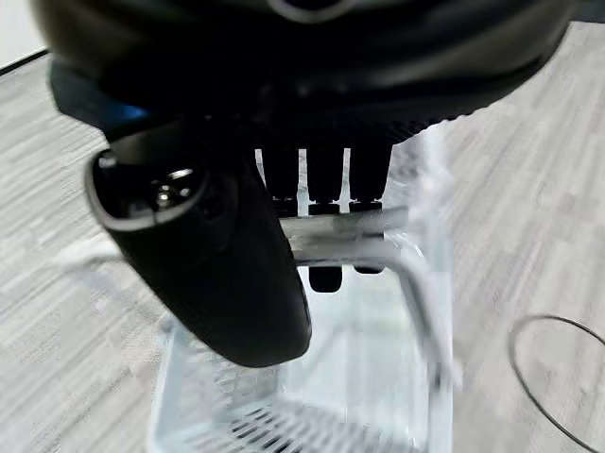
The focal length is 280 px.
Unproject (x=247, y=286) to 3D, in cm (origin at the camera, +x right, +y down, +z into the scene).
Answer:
(-1.3, 1.2, 7.0)

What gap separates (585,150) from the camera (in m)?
0.89

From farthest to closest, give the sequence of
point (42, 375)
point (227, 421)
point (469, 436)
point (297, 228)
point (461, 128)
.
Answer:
point (461, 128) > point (42, 375) > point (469, 436) > point (227, 421) > point (297, 228)

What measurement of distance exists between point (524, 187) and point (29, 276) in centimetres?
146.1

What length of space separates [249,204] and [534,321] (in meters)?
0.77

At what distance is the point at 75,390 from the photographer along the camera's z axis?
61.8 centimetres

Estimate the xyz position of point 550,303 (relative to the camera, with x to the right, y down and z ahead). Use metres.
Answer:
(0.549, 0.149, 0.629)

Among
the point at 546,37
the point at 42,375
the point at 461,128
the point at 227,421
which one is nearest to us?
the point at 546,37

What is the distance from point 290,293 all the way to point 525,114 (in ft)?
4.28

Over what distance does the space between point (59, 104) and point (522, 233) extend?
924mm

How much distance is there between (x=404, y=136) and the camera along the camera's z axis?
67mm

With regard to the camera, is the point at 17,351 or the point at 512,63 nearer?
the point at 512,63

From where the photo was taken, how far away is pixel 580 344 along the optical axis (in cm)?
57.3

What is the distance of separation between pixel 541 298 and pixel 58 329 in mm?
1146

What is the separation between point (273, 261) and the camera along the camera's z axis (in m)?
0.07

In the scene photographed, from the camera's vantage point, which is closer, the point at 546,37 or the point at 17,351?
the point at 546,37

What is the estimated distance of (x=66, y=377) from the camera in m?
0.64

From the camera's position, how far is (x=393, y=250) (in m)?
0.10

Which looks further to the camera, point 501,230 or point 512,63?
point 501,230

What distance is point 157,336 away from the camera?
2.217ft

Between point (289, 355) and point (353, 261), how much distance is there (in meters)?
0.04

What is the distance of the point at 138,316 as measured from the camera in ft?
2.34

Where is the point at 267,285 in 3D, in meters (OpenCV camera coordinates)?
(-0.009, 0.013, 0.073)
